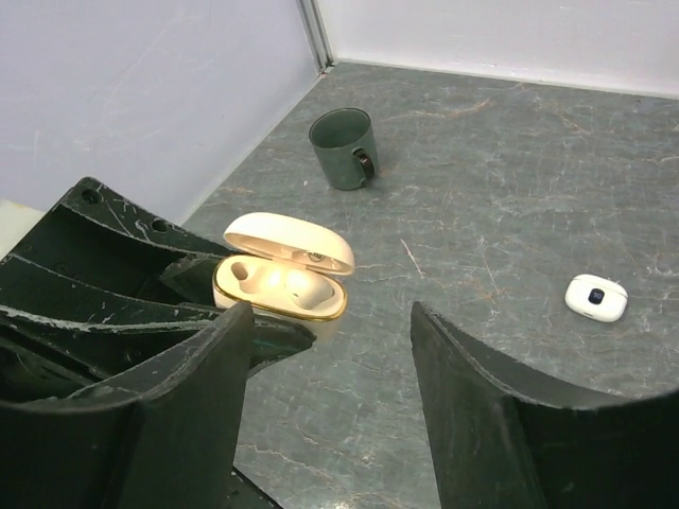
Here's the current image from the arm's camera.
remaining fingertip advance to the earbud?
1.1 centimeters
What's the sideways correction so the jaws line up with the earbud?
0.8 centimeters left
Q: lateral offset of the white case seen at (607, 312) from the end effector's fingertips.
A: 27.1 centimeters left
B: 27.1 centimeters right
B
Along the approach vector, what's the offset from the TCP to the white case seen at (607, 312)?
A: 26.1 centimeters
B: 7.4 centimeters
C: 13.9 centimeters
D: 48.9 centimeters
C
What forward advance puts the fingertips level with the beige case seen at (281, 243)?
2.4 centimeters
